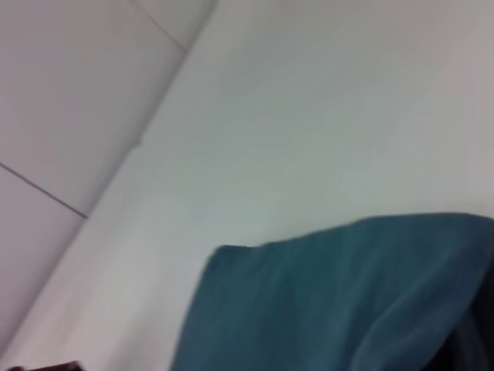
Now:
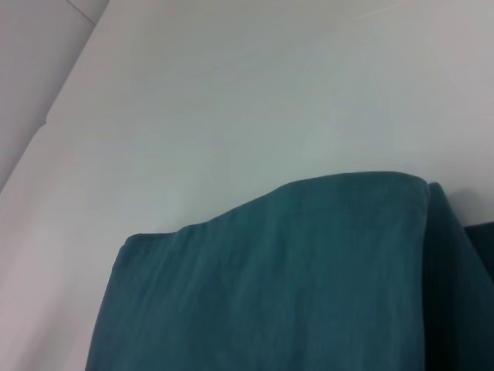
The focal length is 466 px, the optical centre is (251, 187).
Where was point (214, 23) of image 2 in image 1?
[306, 55]
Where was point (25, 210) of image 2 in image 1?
[119, 220]
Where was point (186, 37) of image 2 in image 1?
[278, 68]
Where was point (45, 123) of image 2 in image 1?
[140, 142]
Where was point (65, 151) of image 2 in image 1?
[159, 169]
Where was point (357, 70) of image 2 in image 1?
[454, 103]
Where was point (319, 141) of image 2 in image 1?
[413, 169]
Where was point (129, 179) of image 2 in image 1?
[219, 197]
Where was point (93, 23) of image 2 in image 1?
[189, 53]
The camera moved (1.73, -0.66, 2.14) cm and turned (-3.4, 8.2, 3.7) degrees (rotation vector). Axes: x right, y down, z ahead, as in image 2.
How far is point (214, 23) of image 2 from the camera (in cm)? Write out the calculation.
Match in image 1: (306, 55)
Lens distortion: small
With the camera's turn undone = (306, 55) rotated by (3.4, -8.2, -3.7) degrees = (230, 24)
Disparity in x = 230 - 214 = 16 px
Pixels from centre = 230 - 251 = -21 px
Depth = (focal length * move right - pixels from centre * move ahead) / disparity = (466 * 1.73 - (-21) * 2.14) / 16 = (806.18 - (-44.94)) / 16 = 851.12 / 16 = 53.2 cm
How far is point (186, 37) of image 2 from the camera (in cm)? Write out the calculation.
Match in image 1: (278, 68)
Lens distortion: small
With the camera's turn undone = (278, 68) rotated by (3.4, -8.2, -3.7) degrees = (202, 38)
Disparity in x = 202 - 186 = 16 px
Pixels from centre = 202 - 251 = -49 px
Depth = (focal length * move right - pixels from centre * move ahead) / disparity = (466 * 1.73 - (-49) * 2.14) / 16 = (806.18 - (-104.86)) / 16 = 911.04 / 16 = 56.9 cm
